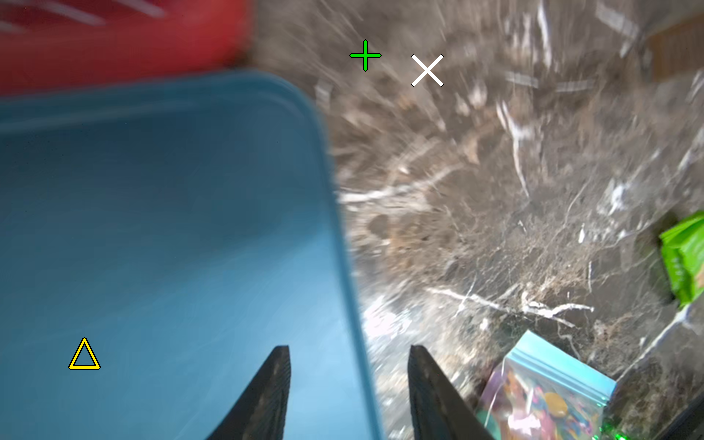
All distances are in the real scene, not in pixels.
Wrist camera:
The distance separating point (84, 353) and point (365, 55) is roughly twenty-three centimetres.
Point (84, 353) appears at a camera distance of fourteen centimetres.
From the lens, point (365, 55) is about sixteen centimetres away.
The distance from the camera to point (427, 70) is seventeen centimetres.
